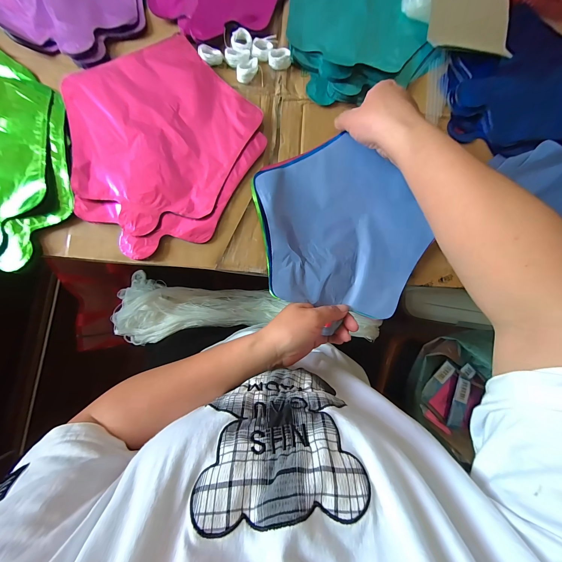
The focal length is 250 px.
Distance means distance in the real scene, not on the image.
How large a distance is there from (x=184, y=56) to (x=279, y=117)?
0.481 ft

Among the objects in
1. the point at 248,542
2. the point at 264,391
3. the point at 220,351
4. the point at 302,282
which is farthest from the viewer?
the point at 302,282

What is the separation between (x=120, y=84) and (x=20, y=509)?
436 mm

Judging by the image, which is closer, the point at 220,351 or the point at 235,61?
the point at 220,351

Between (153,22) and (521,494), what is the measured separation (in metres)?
0.62

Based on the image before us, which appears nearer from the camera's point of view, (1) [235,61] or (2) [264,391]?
(2) [264,391]

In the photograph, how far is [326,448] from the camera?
0.572 feet

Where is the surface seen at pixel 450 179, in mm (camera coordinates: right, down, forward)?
(143, -86, 213)

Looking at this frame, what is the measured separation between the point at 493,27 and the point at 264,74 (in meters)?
0.36

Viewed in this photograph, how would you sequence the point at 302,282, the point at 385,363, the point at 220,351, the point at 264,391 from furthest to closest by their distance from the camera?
1. the point at 385,363
2. the point at 302,282
3. the point at 220,351
4. the point at 264,391

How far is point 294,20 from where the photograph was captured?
0.36 m

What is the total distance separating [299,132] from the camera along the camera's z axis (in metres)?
0.35

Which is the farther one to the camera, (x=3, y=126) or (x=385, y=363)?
(x=385, y=363)

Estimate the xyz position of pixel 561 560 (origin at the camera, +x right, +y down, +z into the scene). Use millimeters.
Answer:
(134, 133, 120)

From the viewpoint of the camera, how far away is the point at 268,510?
14.8cm

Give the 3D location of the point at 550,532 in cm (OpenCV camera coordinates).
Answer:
(13.7, 12.8, 12.9)

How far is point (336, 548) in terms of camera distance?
13.9cm

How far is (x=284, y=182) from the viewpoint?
332 millimetres

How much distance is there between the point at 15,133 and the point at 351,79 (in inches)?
17.10

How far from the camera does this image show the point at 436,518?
0.15 meters

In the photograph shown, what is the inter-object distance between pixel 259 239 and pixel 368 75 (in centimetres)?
27.5

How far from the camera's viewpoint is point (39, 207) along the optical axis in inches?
11.82

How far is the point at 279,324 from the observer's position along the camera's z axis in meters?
0.29
